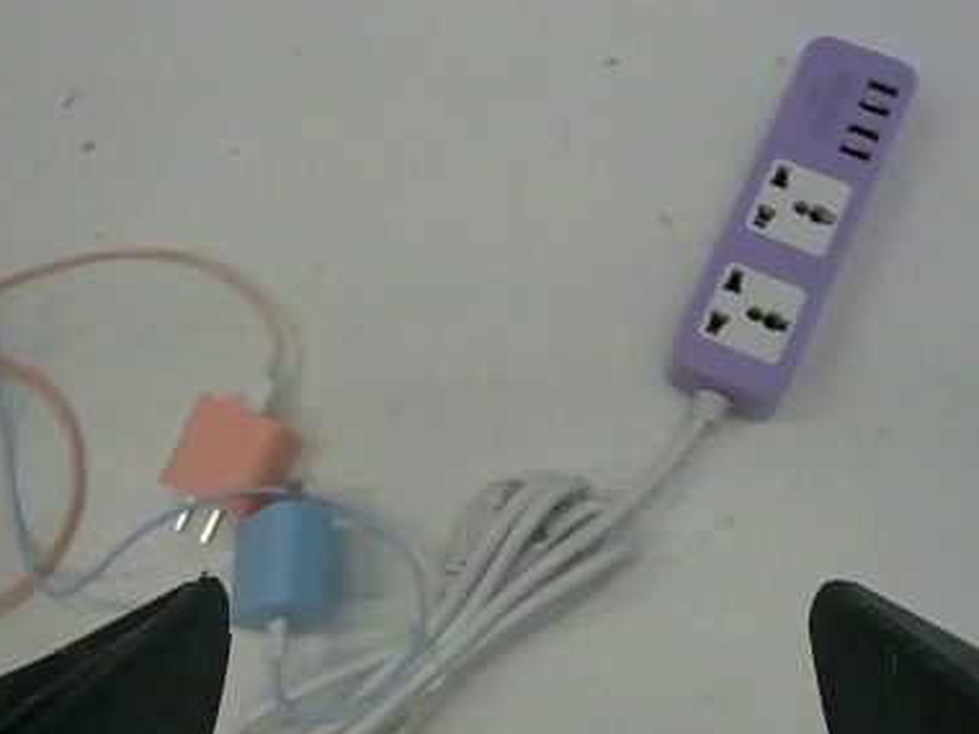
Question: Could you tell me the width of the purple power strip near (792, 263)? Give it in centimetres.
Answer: Approx. 4.8 centimetres.

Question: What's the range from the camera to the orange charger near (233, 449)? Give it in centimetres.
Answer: Approx. 41.0 centimetres.

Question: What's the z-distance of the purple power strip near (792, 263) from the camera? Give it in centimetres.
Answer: Approx. 40.2 centimetres.

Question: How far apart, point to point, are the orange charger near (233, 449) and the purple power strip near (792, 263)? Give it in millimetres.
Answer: Approx. 236 millimetres.

